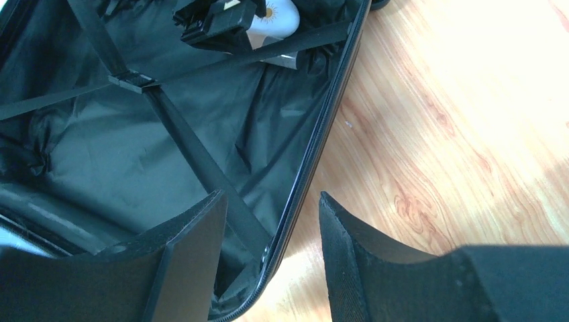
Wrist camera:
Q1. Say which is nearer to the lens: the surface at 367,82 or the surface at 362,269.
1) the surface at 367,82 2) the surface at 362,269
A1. 2

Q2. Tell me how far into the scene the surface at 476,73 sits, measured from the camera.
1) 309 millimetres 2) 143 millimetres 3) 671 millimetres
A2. 1

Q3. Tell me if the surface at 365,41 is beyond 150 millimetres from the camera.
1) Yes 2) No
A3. 1

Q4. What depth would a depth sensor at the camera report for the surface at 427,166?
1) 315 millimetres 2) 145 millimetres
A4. 1

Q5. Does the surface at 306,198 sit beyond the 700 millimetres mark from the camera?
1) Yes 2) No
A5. 2

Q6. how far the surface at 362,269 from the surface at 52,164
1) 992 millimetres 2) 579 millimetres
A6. 2

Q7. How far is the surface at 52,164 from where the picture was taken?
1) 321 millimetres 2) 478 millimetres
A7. 2

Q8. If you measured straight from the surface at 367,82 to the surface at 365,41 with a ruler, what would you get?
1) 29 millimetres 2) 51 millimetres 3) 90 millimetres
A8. 2

